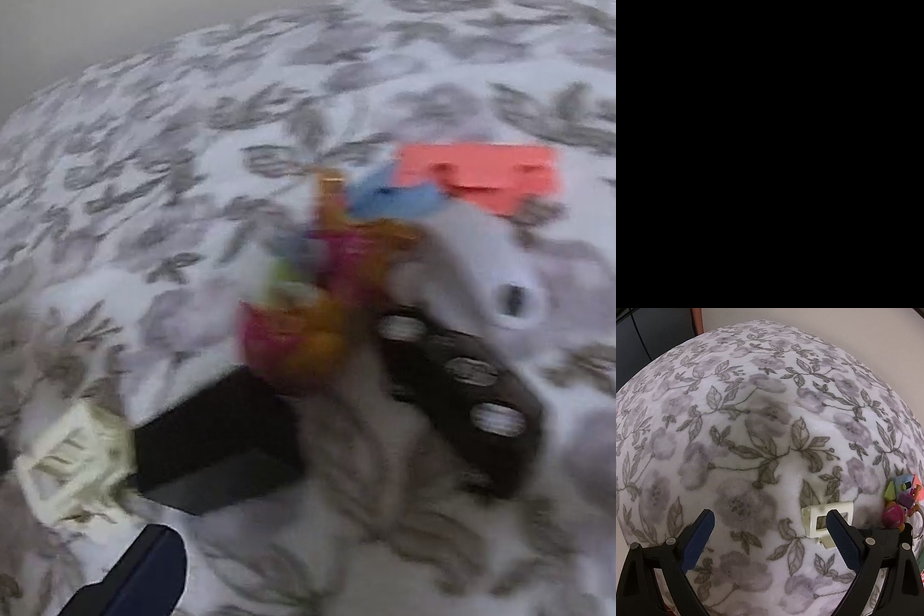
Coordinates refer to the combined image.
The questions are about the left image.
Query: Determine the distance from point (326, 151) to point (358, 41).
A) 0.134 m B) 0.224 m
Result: A
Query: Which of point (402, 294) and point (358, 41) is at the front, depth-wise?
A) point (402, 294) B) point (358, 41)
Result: A
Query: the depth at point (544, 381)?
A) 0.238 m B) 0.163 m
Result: B
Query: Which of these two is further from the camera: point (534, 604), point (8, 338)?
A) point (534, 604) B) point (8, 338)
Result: B
